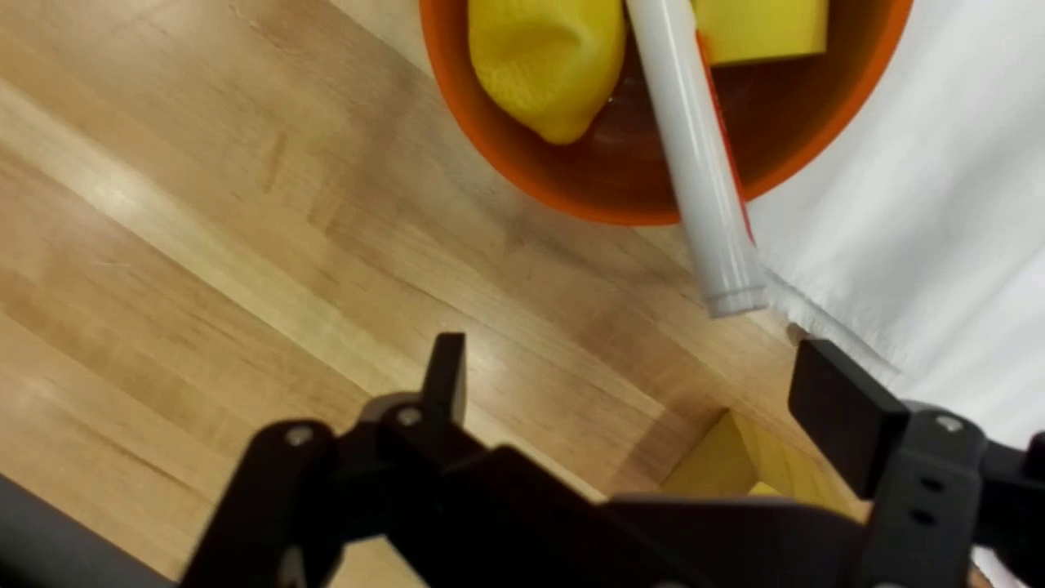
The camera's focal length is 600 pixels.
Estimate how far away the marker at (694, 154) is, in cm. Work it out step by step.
Physical size ≈ 1.6 cm
Edges: (667, 162), (727, 145)
Size in pixels = √((727 - 667)² + (162 - 145)²) = 62 px
Distance from the camera = focal length · physical size / size in pixels = 600 · 1.6 / 62 = 15.5 cm
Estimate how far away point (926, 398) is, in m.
0.23
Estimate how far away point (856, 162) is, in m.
0.21
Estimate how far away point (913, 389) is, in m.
0.22
